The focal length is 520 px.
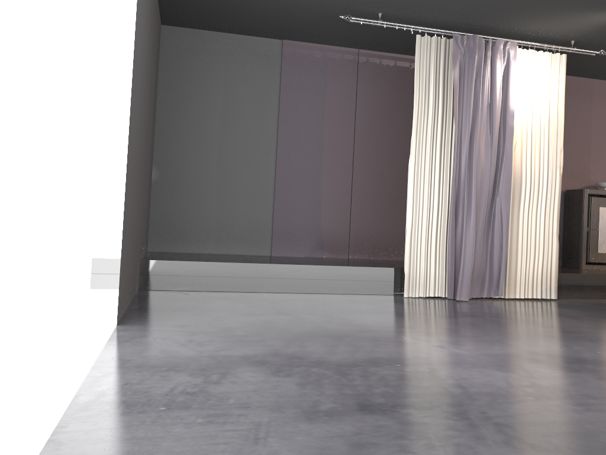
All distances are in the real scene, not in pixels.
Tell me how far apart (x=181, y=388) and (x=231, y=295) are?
9.08 feet

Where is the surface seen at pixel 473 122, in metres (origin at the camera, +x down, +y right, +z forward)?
(-0.86, 1.84, 5.67)

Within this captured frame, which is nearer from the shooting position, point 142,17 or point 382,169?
point 142,17

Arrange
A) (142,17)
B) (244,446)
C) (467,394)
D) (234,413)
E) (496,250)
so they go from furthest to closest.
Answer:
(496,250) > (142,17) > (467,394) > (234,413) > (244,446)

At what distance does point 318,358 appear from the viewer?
9.86ft

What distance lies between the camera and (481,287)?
576 centimetres

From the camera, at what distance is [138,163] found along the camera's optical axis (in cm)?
446

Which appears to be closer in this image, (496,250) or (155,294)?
(155,294)

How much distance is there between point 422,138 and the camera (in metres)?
5.67

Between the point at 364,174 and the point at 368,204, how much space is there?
15.5 inches

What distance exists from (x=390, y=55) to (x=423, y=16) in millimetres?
1289

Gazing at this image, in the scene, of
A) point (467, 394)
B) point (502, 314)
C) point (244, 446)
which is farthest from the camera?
point (502, 314)

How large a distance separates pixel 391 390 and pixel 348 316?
6.02 ft

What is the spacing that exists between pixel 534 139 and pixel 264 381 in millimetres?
4743

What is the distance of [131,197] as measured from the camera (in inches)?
159

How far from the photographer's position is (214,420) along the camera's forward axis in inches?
79.9

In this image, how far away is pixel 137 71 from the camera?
3.94 meters

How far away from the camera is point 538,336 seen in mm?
3929

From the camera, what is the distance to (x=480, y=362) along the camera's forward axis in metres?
3.09

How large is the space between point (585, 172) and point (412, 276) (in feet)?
11.9

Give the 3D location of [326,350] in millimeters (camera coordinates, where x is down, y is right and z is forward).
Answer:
(905, 142, 3191)

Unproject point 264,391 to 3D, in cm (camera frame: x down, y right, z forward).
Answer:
(87, -17, 239)

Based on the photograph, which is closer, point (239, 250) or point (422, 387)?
point (422, 387)
